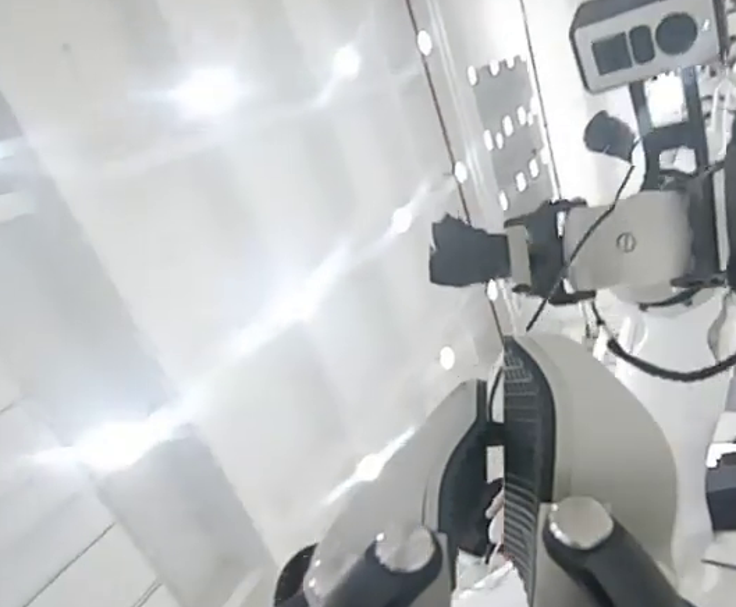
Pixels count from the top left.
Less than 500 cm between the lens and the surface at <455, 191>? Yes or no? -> No
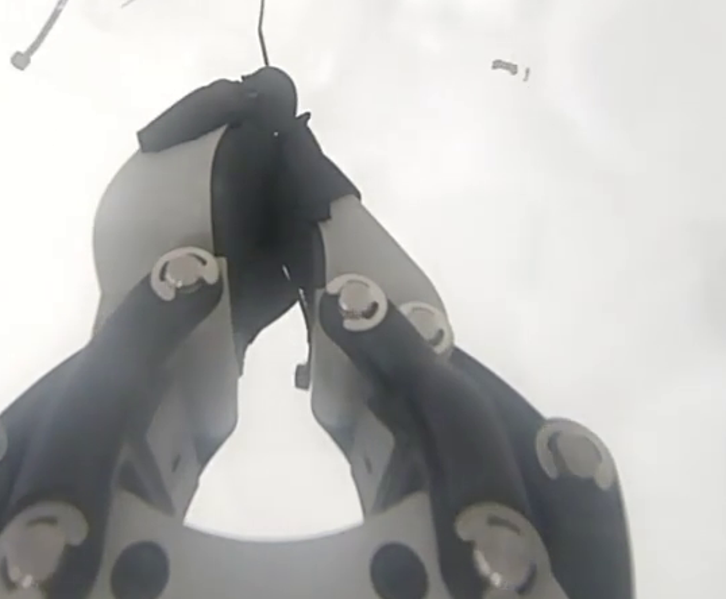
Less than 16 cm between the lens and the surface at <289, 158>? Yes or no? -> Yes
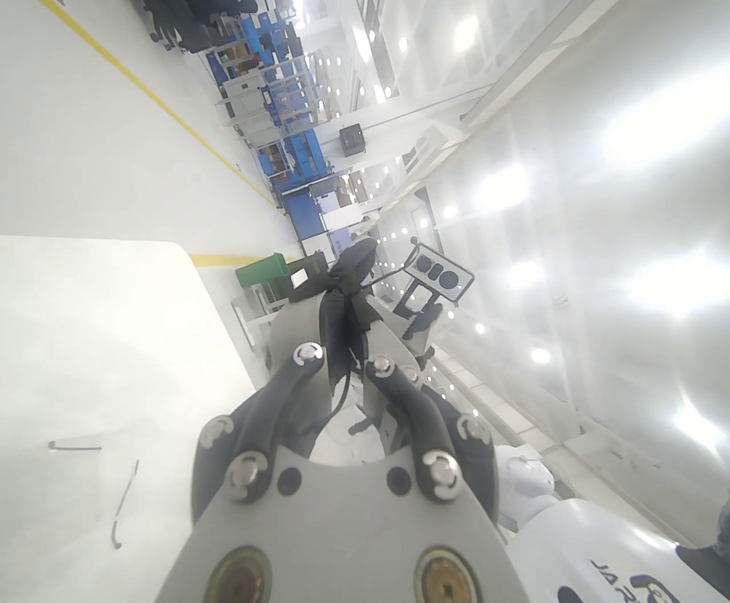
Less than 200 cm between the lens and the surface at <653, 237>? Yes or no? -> No
